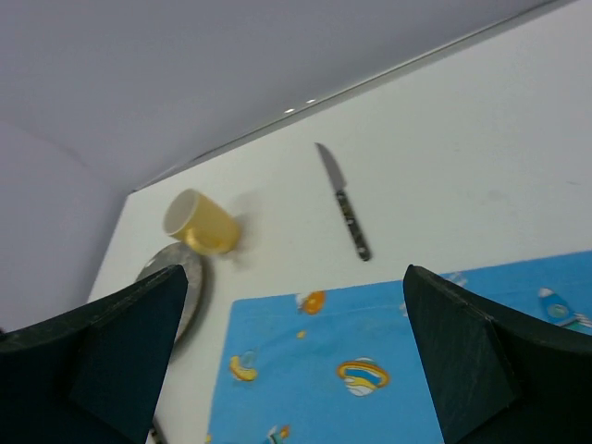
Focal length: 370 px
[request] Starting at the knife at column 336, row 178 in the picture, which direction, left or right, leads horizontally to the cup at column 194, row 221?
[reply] left
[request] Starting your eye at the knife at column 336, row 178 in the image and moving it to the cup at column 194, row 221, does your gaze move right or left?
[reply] left
